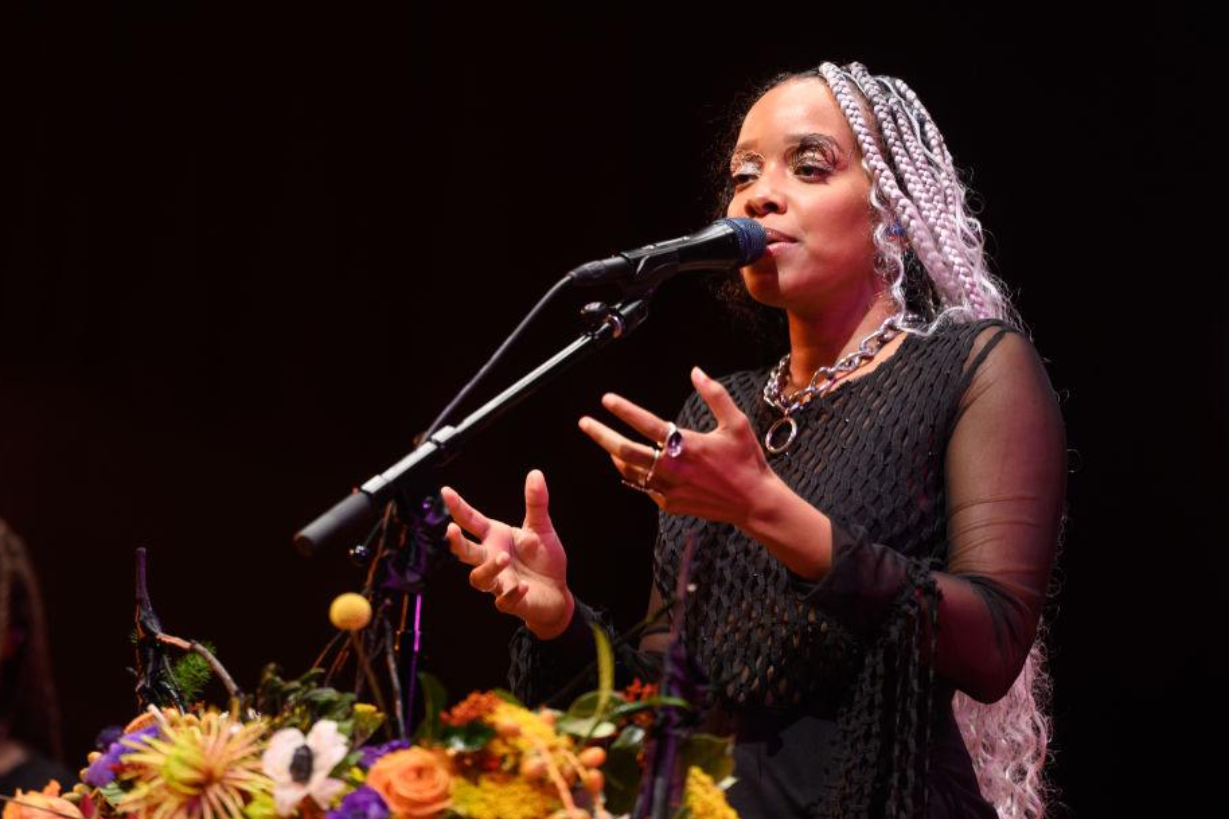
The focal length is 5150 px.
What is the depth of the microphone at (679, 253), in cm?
525.7
